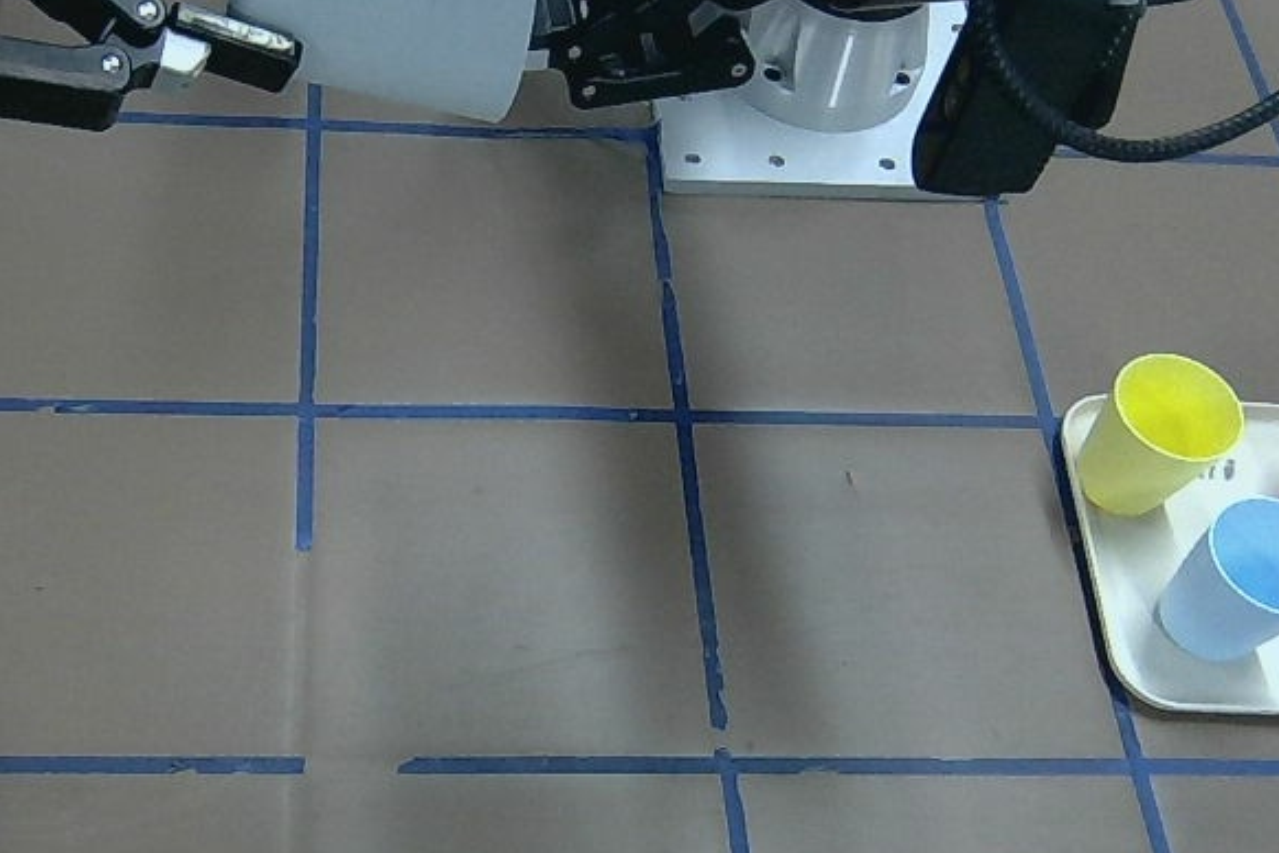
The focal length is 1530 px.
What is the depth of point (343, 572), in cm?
91.2
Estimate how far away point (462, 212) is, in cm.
105.1
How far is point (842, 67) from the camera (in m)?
1.059
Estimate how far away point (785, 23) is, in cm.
106.0
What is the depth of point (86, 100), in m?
0.410
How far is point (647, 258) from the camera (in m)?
1.043
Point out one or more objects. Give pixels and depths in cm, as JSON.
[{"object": "blue cup near yellow", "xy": [1262, 563], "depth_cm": 89.3}, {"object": "yellow plastic cup", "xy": [1163, 423], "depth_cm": 94.5}]
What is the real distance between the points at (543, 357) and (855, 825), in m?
0.354
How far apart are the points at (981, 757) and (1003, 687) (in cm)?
5.1
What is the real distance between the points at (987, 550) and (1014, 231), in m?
0.267
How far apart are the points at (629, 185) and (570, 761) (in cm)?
43.9
